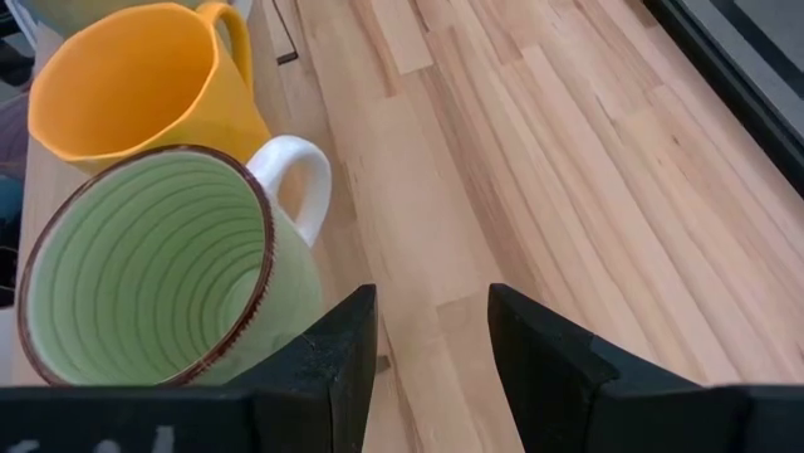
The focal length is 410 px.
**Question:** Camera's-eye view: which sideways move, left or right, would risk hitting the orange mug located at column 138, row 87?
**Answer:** left

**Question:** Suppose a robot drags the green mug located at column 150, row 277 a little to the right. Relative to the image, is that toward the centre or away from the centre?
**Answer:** toward the centre

